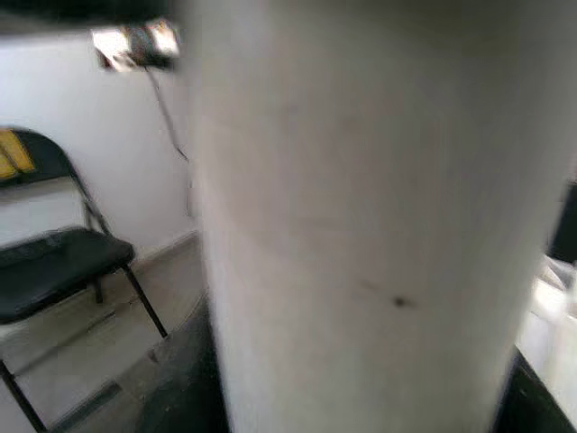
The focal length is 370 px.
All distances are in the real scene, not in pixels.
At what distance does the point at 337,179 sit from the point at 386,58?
1.5 centimetres

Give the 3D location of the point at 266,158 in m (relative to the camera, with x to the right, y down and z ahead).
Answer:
(-0.003, -0.007, 0.049)

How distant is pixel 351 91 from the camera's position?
4.2 cm

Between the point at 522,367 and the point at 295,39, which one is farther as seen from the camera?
the point at 522,367

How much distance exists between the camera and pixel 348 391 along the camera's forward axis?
5.8cm

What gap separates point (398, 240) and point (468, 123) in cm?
1.7

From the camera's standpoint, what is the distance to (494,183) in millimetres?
45

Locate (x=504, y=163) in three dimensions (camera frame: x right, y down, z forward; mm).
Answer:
(27, -6, 45)

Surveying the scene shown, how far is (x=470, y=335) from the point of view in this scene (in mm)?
55

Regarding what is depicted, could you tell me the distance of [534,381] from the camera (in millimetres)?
63

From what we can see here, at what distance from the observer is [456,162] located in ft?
0.14

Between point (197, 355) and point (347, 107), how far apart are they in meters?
0.05

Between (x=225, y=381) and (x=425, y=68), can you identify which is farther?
(x=225, y=381)

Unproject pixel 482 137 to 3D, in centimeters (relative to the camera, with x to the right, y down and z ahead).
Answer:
(2.3, -0.9, 4.3)

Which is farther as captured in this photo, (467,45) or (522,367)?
(522,367)

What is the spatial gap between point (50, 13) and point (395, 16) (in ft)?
0.18

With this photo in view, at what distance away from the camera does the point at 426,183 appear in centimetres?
4.5

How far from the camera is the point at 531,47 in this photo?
4.0 cm

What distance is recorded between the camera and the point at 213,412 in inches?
2.47

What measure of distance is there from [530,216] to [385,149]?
0.02 m
